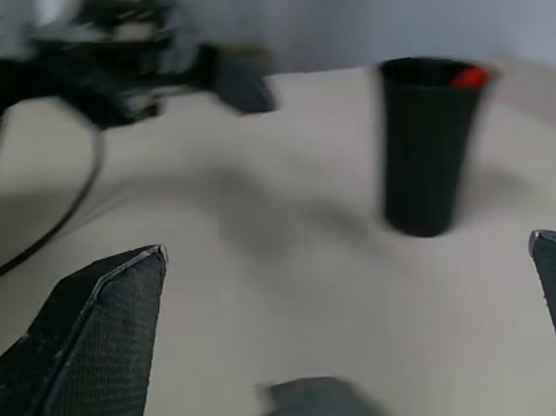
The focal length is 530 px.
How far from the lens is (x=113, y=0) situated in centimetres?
26.5

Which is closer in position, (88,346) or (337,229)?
(88,346)

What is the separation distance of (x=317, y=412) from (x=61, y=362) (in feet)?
0.62

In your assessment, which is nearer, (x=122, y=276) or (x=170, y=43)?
(x=122, y=276)

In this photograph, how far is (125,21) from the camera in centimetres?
27.2

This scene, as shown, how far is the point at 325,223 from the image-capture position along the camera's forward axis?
39.5cm

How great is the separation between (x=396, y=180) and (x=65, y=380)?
12.65 inches

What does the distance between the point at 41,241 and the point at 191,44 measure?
0.20 metres

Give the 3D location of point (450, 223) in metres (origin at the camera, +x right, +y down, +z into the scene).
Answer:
(0.129, 0.011, 0.382)

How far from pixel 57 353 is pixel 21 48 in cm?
30.5

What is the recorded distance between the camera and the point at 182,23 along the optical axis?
292 millimetres

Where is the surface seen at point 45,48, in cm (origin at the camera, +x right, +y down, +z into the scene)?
(-12.1, -8.3, 27.9)

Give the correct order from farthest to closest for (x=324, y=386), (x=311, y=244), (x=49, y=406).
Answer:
(x=311, y=244) → (x=324, y=386) → (x=49, y=406)

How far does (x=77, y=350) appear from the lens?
0.06 metres

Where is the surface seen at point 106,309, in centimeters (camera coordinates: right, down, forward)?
(-2.4, 1.4, 7.3)

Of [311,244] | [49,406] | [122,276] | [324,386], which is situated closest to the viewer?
[49,406]

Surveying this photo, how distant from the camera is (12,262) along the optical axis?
37.3 cm

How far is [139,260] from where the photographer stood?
8.9 cm

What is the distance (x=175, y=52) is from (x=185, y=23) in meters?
0.02

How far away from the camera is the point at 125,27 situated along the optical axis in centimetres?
27.2

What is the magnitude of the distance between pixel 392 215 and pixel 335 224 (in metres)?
0.04

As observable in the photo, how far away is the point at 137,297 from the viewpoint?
8.6cm

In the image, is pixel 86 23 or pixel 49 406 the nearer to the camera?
pixel 49 406
